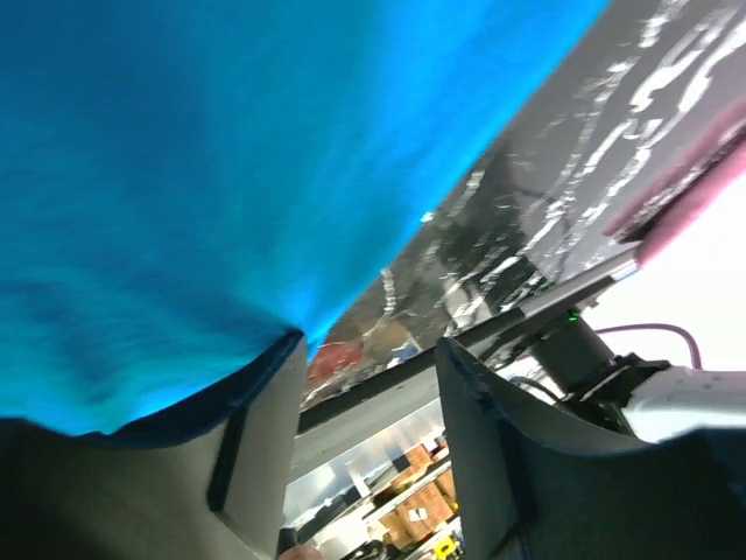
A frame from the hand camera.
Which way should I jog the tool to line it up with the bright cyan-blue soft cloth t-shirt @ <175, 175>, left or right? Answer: Left.
